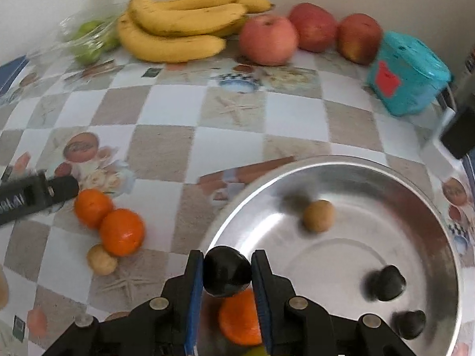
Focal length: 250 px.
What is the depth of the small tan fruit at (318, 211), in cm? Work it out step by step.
Physical size ~ 2.5 cm
Edges: (318, 199), (318, 232)
Apparent size = 232 - 199 = 33 px
Distance = focal length * physical size / apparent size = 250 * 2.5 / 33 = 18.9 cm
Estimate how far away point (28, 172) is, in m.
0.227
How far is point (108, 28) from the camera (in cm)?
26.1
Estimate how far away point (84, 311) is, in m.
0.166
